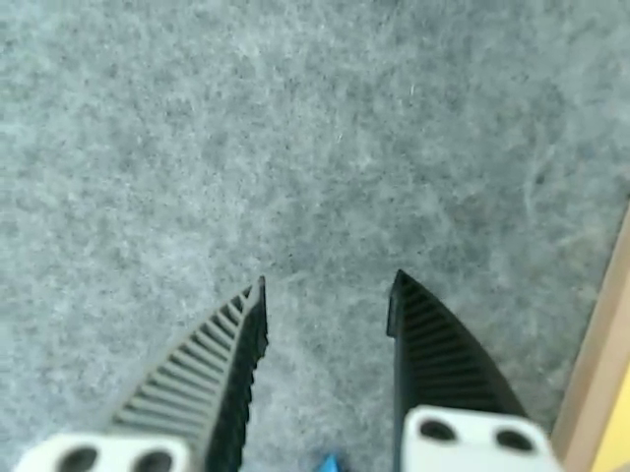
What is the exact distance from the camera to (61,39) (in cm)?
11.8

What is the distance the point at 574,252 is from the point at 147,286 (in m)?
0.124

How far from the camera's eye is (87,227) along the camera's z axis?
0.125 m

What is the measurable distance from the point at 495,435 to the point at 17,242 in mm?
126

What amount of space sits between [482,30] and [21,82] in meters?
0.124

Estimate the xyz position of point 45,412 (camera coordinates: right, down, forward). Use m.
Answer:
(-0.078, 0.055, 0.135)

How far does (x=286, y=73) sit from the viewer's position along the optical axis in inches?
4.77

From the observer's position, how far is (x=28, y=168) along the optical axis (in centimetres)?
12.2

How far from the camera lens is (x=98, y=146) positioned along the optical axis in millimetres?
121

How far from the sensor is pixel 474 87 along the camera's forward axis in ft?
0.404

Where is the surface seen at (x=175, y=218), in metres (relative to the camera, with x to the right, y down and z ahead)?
(-0.036, -0.003, 0.125)

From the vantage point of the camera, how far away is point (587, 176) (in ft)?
0.419

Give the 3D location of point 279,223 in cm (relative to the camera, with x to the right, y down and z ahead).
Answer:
(-0.7, -0.2, 12.6)

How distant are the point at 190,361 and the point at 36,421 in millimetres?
77

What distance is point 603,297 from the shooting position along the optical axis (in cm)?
13.1

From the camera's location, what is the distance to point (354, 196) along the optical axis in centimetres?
12.6

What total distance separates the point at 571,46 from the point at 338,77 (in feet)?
0.211

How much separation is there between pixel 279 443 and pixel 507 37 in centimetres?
13.5
